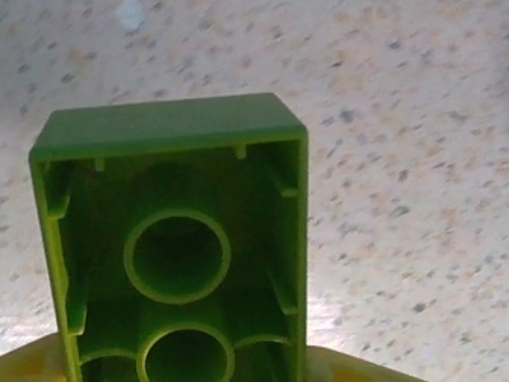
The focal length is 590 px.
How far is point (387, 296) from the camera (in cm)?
19.8
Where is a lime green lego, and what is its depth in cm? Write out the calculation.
Position in the image: (174, 212)
Endpoints: (56, 308), (305, 308)
Span in pixels = 305 - 56 = 249 px
Real span ≈ 3.2 cm
Distance from the camera = focal length × real span / span in pixels = 590 × 3.2 / 249 = 7.6 cm
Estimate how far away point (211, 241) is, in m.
0.084
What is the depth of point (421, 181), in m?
0.193
